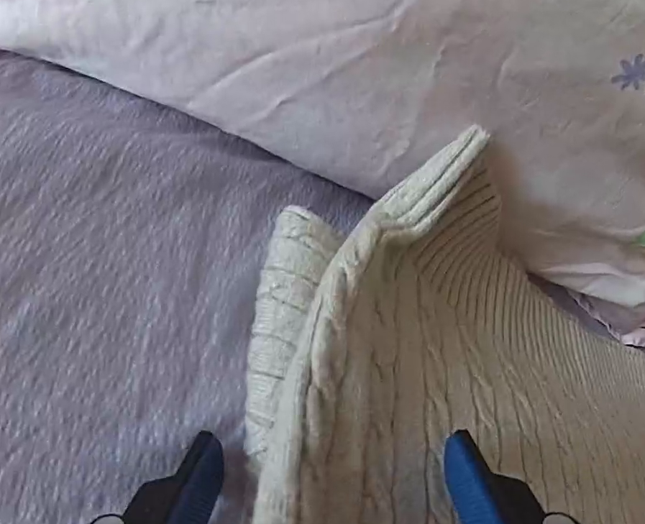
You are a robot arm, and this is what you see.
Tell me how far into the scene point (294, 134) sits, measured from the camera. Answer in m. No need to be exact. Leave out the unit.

0.17

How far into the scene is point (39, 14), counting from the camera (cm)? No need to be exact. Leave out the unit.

13

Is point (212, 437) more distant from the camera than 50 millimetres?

Yep

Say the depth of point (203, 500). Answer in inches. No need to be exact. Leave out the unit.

3

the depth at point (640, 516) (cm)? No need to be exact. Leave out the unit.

15

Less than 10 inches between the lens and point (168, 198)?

Yep

